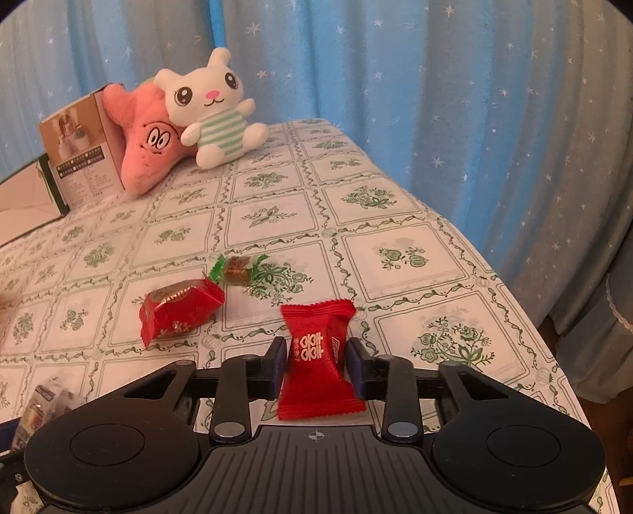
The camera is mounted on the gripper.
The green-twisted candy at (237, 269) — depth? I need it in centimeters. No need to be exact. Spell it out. Twenty-two centimetres
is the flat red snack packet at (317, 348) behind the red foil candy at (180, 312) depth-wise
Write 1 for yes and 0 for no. 0
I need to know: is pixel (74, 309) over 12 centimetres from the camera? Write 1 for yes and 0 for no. 1
